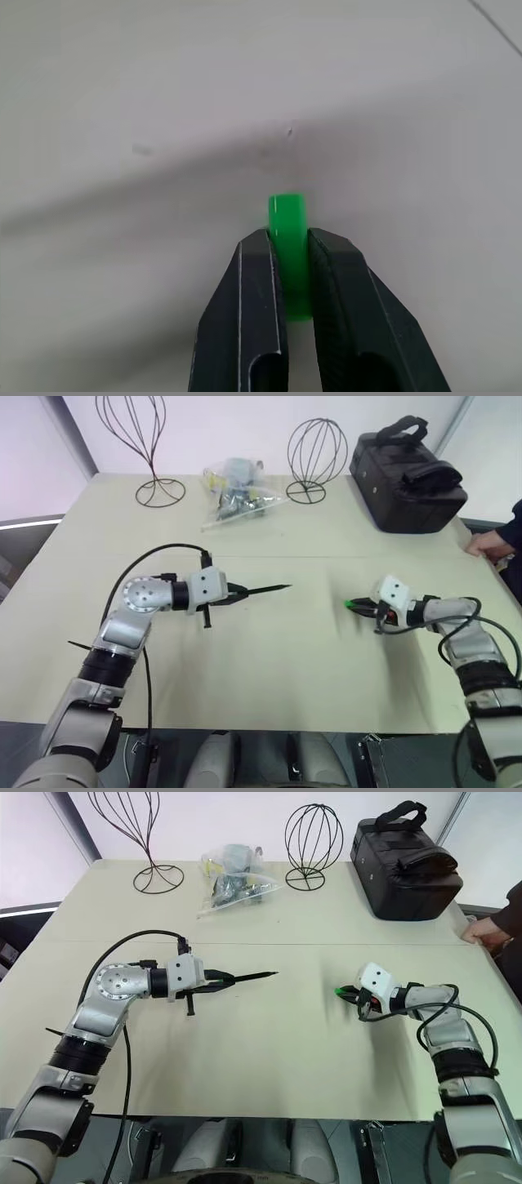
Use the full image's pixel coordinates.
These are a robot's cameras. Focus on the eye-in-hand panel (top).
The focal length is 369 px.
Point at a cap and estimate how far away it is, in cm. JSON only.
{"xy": [288, 223], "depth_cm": 9.2}
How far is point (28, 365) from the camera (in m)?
0.090
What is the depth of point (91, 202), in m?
0.109
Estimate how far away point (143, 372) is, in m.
0.091
